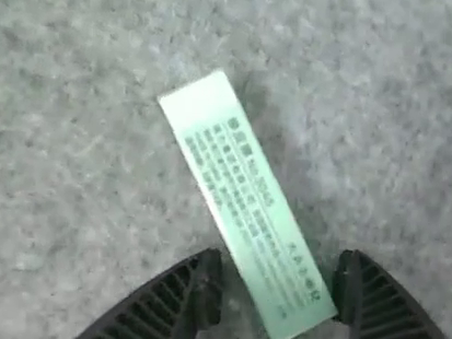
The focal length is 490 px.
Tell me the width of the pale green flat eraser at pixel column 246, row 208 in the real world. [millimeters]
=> 17 millimeters
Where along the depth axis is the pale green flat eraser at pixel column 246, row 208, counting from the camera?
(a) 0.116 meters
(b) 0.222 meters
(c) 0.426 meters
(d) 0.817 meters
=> a
